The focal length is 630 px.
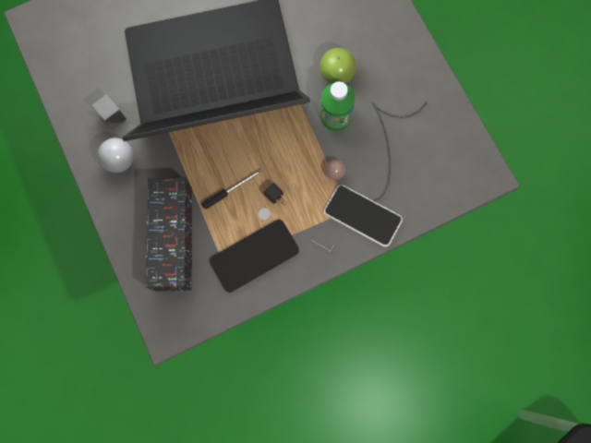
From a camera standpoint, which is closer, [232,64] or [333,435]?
[232,64]

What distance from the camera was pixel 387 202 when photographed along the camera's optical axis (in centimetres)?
122.4

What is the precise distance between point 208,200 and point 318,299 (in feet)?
2.99

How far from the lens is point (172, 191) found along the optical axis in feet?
3.81

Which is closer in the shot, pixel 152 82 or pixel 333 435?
pixel 152 82

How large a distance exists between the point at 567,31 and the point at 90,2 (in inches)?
65.42

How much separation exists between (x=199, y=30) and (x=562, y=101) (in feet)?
4.64

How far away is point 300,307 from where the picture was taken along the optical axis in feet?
6.70

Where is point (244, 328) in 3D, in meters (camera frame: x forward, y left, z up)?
(2.032, 0.165, -0.343)

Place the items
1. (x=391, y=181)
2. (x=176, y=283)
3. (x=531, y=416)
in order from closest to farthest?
(x=176, y=283) → (x=391, y=181) → (x=531, y=416)

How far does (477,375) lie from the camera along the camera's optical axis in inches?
78.15

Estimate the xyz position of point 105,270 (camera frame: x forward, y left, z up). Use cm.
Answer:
(208.1, 62.5, -16.3)

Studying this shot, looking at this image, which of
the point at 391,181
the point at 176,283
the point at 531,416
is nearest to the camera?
the point at 176,283

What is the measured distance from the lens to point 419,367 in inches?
78.50

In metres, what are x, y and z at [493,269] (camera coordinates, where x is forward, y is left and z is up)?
(2.054, -0.643, -0.154)

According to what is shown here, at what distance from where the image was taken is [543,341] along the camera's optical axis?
200.2 centimetres

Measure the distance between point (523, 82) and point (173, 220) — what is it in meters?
1.52

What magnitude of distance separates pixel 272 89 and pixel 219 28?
0.17 m

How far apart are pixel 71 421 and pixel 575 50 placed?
2092mm

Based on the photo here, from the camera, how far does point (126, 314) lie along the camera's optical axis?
2050 mm

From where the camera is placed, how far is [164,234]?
45.05 inches

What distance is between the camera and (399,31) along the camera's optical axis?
1299mm
